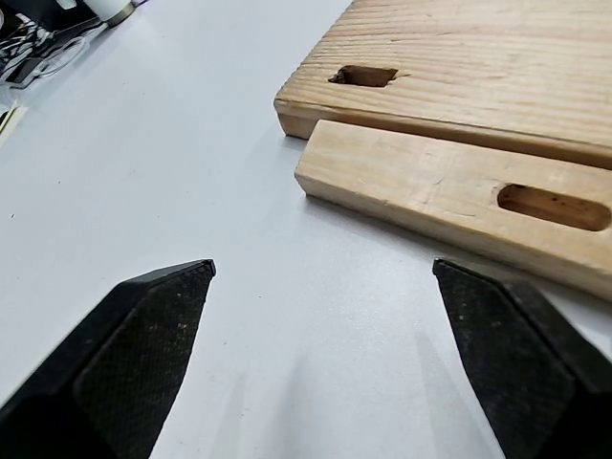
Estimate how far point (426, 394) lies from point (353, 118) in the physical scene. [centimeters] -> 13.4 centimeters.
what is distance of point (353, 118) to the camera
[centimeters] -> 15.5 centimeters.
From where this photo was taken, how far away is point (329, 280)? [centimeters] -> 14.5 centimeters.
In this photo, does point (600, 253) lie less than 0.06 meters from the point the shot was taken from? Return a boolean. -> False
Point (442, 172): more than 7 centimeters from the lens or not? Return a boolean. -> True
